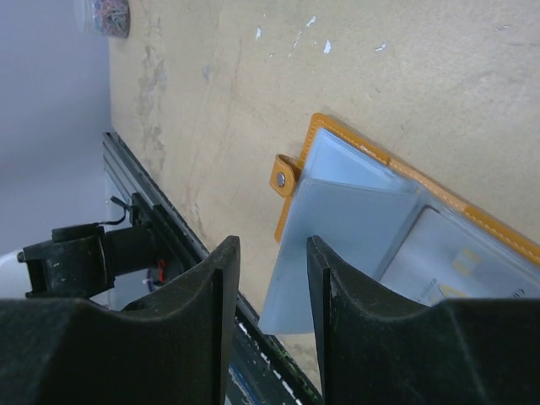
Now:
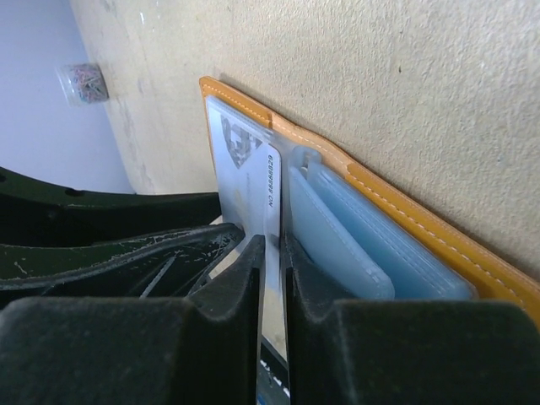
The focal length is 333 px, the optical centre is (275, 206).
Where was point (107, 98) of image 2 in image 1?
[126, 36]
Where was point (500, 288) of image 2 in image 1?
out of view
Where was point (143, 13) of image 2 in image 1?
[264, 33]
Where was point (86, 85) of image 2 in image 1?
[109, 17]
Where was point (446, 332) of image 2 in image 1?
on the gripper
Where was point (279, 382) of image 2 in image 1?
[279, 376]
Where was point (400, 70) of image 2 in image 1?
out of view
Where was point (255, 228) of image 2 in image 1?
hidden
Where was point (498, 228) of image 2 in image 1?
out of view
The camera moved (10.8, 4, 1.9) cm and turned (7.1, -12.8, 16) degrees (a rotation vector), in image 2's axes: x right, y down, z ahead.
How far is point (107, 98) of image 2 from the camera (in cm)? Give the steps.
Match in image 1: (126, 36)
Lens distortion: small
With the camera's turn undone = (126, 36) rotated by (-7.1, 12.8, -16) degrees = (182, 127)
Disparity in x = 182 − 107 = 75 px
Pixels from centre = 182 − 275 = -93 px
Depth = (focal length × move right − pixels from centre × move ahead) / disparity = (333 × 10.8 − (-93) × 1.9) / 75 = (3596.4 − (-176.7)) / 75 = 3773.1 / 75 = 50.3 cm
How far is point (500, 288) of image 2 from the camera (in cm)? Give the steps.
Match in image 1: out of view, so can't triangulate
Estimated depth ≈ 7.0 cm
